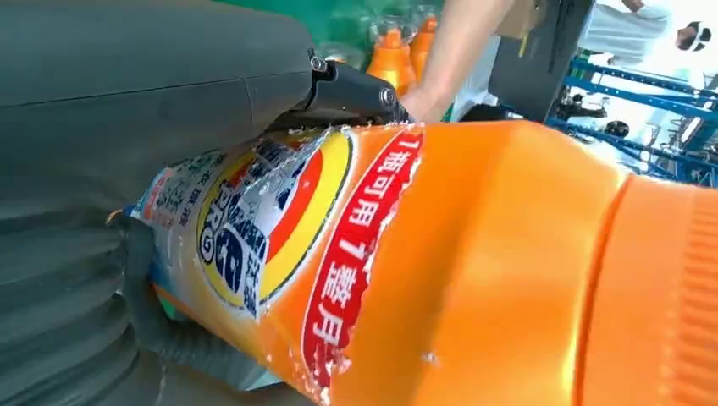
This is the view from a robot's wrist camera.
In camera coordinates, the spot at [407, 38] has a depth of 47.4 cm.
